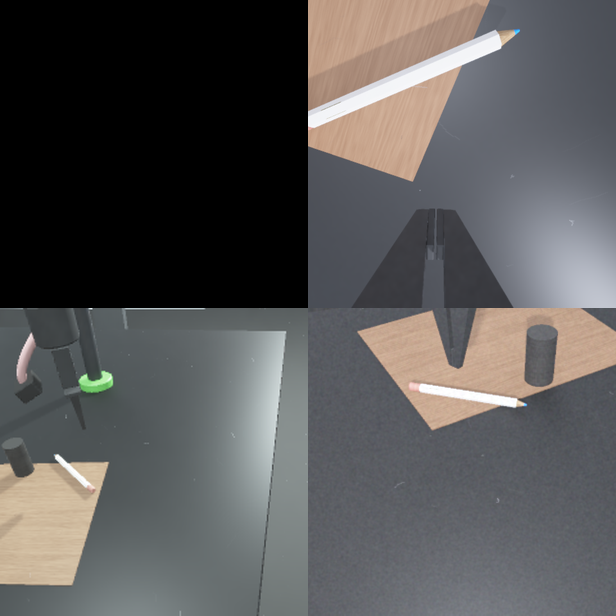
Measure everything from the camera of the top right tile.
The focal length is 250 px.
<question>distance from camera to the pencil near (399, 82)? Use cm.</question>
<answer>Depth: 14.1 cm.</answer>
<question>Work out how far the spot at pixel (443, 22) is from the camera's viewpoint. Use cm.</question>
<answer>Estimated at 14.1 cm.</answer>
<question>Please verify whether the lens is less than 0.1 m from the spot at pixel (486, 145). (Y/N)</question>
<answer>N</answer>
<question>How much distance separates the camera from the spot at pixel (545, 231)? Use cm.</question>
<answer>Estimated at 21.0 cm.</answer>
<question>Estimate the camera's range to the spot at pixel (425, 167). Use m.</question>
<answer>The spot at pixel (425, 167) sits about 0.176 m away.</answer>
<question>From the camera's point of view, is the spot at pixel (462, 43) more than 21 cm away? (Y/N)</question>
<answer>N</answer>
